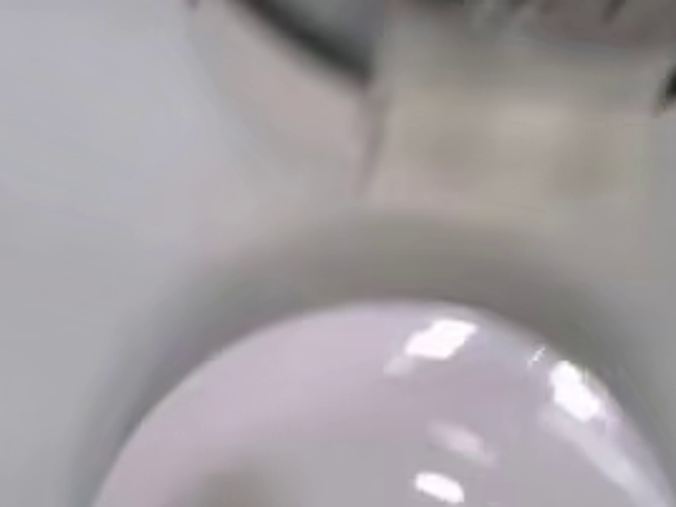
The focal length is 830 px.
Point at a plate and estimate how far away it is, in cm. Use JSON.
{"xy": [379, 457], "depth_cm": 43.6}
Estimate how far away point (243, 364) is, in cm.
41.5
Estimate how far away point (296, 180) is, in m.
0.441
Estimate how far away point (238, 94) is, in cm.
44.0
